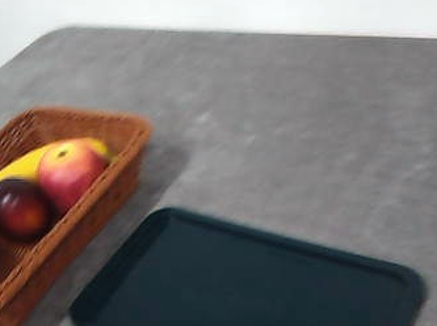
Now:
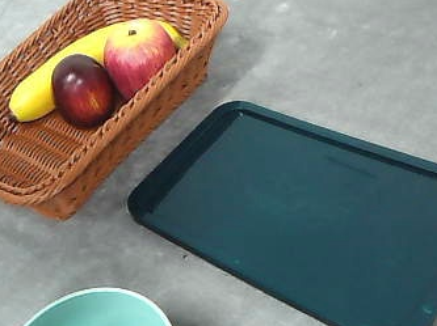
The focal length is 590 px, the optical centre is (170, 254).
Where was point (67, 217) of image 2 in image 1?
out of view
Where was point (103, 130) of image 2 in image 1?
[39, 246]
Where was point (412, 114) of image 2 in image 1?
[328, 208]
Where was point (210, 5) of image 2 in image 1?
[133, 124]
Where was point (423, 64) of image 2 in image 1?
[333, 162]
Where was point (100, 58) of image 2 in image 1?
[34, 178]
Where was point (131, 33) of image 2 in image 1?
[61, 154]
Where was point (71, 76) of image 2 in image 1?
[7, 198]
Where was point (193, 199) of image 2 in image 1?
[133, 305]
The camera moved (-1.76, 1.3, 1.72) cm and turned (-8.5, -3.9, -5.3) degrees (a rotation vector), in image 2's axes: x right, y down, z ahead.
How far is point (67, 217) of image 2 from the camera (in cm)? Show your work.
Match in image 1: out of view, so can't triangulate
Estimated depth ≈ 53.3 cm
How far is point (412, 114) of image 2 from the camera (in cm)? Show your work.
Match in image 1: (328, 208)
Lens distortion: small
With the camera's turn undone = (328, 208) rotated by (8.5, 3.9, 5.3) degrees = (384, 134)
Disparity in x = 384 - 412 = -28 px
Pixels from centre = 384 - 170 = 214 px
Depth = (focal length · move right - pixels from centre · move ahead) / disparity = (590 · (-1.76) - 214 · 1.72) / (-28) = (-1038.4 - 368.08) / (-28) = -1406.48 / (-28) = 50.2 cm
